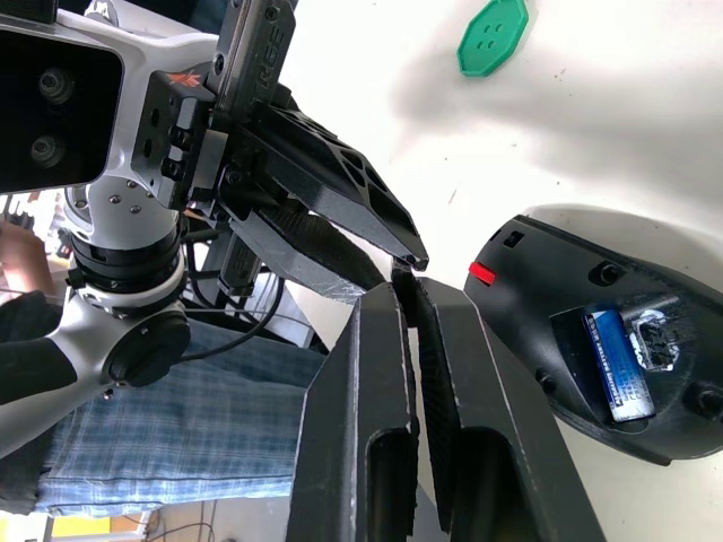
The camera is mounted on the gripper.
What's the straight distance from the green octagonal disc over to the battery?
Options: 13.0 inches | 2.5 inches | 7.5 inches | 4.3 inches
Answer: 7.5 inches
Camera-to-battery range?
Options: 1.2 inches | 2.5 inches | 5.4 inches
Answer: 5.4 inches
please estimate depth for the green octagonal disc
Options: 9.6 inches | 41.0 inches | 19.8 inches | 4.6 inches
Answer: 9.6 inches
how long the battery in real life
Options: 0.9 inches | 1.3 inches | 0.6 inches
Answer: 1.3 inches
